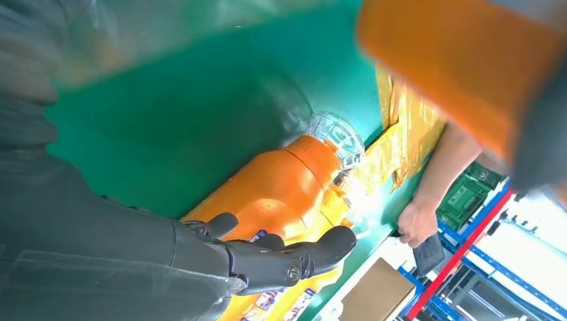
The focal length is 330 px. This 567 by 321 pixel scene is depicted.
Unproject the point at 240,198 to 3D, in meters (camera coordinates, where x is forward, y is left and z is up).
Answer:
(0.262, 0.034, -0.030)

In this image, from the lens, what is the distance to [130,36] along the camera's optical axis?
17.6cm

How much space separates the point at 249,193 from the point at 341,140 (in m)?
0.103

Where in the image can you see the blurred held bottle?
(472,54)

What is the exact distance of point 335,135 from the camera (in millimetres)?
310

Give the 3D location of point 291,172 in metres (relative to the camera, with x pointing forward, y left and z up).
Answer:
(0.276, -0.007, -0.010)

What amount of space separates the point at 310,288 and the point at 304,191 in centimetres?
21.2

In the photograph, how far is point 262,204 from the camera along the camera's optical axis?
260 mm

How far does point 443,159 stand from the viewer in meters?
0.717

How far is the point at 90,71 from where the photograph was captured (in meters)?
0.173

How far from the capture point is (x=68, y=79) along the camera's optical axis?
0.552ft

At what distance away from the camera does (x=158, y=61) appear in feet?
0.639

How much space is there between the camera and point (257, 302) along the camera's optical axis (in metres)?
0.332

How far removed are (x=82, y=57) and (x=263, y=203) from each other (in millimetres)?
156
